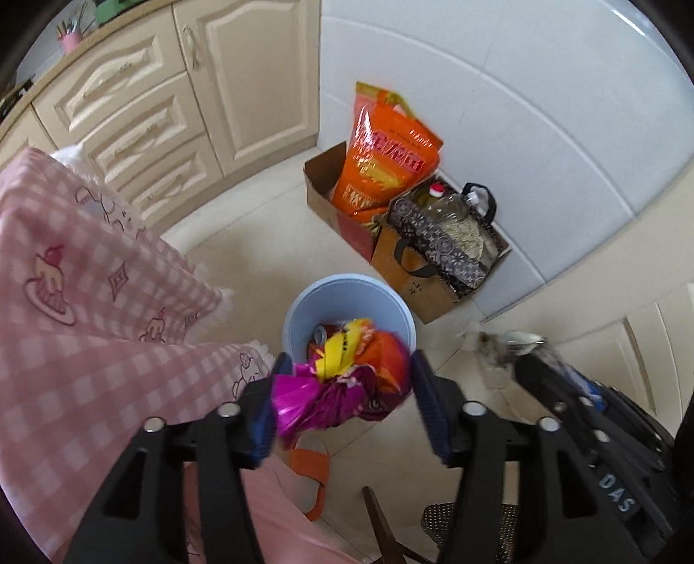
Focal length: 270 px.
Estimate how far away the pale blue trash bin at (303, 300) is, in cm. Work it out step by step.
Real size ≈ 23.8 cm
Opposite edges: (284, 322), (409, 309)
Apparent size = √((409 - 284)² + (322 - 309)²) = 126 px
Distance from the camera = focal length × real size / apparent size = 270 × 23.8 / 126 = 51.0 cm
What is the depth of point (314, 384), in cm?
9.0
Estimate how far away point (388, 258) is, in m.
0.715
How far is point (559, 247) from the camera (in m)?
0.438
